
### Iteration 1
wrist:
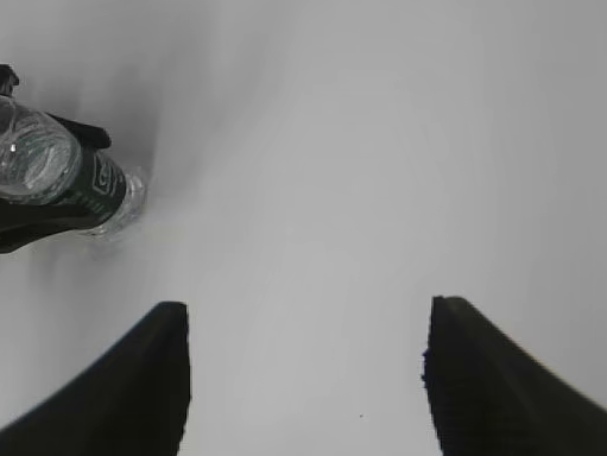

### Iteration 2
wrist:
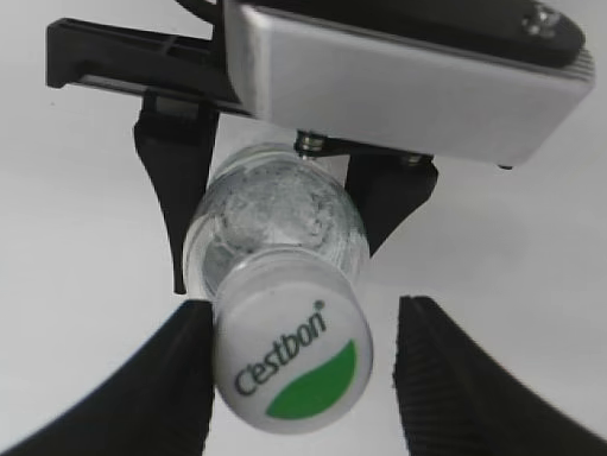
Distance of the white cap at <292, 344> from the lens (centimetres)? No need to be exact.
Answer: About 11 centimetres from the camera.
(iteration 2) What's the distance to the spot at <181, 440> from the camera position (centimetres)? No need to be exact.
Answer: It's roughly 9 centimetres from the lens.
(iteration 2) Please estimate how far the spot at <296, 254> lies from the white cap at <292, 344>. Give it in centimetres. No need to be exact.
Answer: About 2 centimetres.
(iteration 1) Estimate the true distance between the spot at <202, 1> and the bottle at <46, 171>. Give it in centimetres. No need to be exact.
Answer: I get 22 centimetres.
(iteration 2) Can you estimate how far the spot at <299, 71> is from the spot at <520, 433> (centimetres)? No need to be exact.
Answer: Around 7 centimetres, point to point.
